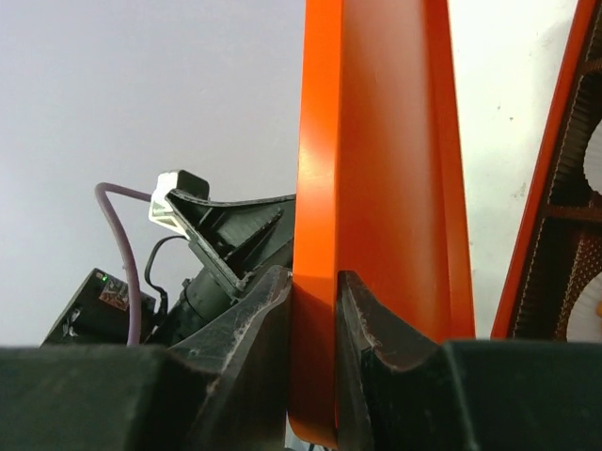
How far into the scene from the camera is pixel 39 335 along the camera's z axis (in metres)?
0.62

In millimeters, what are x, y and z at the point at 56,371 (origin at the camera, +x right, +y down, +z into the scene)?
(-19, 12, 33)

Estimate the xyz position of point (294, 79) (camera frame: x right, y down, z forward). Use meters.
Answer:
(-0.009, -0.251, 0.702)

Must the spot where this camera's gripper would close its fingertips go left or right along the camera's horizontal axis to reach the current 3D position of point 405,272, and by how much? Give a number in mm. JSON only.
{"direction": "right", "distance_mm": 44}

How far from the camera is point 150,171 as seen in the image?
25.59 inches

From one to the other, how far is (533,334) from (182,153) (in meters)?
0.55

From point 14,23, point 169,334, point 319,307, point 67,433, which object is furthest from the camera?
point 14,23

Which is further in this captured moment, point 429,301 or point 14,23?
point 14,23

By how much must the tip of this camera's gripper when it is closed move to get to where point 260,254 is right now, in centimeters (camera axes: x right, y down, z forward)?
(-3.1, 0.1, 12.2)

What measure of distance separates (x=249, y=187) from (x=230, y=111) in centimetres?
12.8

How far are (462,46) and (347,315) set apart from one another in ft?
1.66

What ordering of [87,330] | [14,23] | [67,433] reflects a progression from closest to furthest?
1. [67,433]
2. [87,330]
3. [14,23]

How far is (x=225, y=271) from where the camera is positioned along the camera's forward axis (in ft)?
0.86

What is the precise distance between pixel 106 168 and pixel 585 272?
2.039 feet

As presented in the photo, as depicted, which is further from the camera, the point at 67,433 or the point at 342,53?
the point at 342,53

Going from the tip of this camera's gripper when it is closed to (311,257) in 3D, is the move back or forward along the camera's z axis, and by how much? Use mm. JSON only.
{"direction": "back", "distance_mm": 26}

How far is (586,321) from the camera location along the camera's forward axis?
0.861 ft

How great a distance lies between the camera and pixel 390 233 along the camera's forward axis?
0.18 m

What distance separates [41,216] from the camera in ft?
2.01

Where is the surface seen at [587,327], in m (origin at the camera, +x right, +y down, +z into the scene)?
(0.192, 0.068, 0.261)

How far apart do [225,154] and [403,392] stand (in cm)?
66.5

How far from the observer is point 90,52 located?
615 mm

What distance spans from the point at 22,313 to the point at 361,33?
0.65 m

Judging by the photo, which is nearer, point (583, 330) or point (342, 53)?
point (342, 53)

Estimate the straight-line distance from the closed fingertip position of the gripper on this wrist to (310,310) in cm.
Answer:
3.1

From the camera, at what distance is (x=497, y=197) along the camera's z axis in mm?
379

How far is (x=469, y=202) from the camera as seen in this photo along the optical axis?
0.42 m
